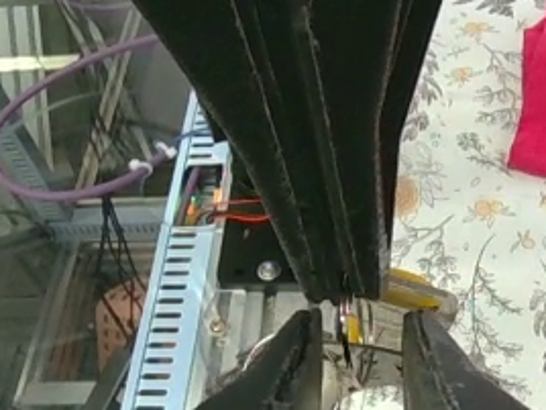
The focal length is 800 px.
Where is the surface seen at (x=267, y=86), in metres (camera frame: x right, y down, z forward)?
(0.000, -0.017, 0.117)

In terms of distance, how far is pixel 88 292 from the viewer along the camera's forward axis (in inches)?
22.00

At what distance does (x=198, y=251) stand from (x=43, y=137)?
0.188 metres

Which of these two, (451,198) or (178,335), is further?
(451,198)

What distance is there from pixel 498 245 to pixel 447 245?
34 mm

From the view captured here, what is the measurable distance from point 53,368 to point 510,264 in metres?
0.303

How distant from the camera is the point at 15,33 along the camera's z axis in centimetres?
75.9

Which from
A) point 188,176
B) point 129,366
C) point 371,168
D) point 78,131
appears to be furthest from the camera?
point 78,131

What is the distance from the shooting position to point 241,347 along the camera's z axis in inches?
20.02

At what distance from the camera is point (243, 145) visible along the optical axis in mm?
125

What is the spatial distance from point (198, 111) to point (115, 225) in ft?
0.391

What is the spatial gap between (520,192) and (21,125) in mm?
404

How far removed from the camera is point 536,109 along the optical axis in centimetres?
57.2

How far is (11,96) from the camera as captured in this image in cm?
70.4

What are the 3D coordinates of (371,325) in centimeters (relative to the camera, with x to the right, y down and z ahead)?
(1.9, 2.3, 15.3)

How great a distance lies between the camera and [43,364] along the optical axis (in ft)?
1.733

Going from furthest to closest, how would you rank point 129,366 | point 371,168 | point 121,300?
point 121,300, point 129,366, point 371,168

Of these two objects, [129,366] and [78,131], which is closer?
[129,366]

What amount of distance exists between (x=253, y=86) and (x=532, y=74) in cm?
51.9

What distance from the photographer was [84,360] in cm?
52.6

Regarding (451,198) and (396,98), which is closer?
(396,98)

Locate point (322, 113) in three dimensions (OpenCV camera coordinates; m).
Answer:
(0.008, -0.014, 0.119)

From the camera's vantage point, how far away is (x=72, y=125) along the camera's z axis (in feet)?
2.203
